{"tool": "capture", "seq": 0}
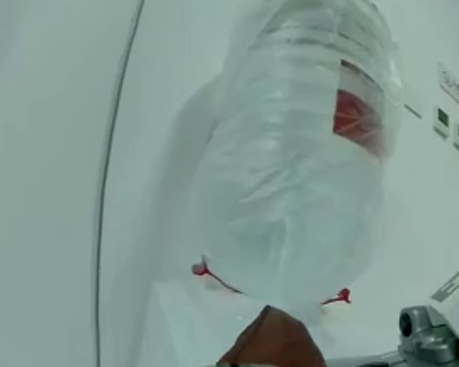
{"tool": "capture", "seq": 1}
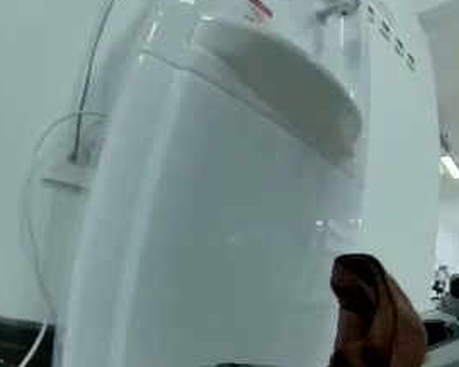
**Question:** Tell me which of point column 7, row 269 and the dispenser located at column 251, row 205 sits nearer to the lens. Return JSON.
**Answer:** {"estimate": "dispenser located at column 251, row 205"}

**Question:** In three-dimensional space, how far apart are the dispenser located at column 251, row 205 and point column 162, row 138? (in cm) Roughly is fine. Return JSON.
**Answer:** {"estimate_cm": 8}

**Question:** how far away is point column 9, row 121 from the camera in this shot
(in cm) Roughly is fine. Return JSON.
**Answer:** {"estimate_cm": 37}

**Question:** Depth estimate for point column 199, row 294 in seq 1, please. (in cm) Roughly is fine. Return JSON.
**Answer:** {"estimate_cm": 17}

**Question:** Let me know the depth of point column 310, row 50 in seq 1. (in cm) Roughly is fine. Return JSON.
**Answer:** {"estimate_cm": 33}

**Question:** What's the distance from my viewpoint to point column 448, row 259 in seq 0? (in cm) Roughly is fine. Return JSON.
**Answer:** {"estimate_cm": 67}

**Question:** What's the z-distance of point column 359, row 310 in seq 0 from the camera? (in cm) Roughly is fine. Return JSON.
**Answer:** {"estimate_cm": 54}

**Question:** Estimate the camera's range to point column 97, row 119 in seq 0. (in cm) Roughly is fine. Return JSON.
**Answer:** {"estimate_cm": 43}

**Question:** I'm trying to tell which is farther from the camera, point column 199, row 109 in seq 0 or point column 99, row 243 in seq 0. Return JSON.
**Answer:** {"estimate": "point column 199, row 109 in seq 0"}

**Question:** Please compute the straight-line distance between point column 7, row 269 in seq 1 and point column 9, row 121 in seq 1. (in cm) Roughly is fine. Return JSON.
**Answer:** {"estimate_cm": 25}

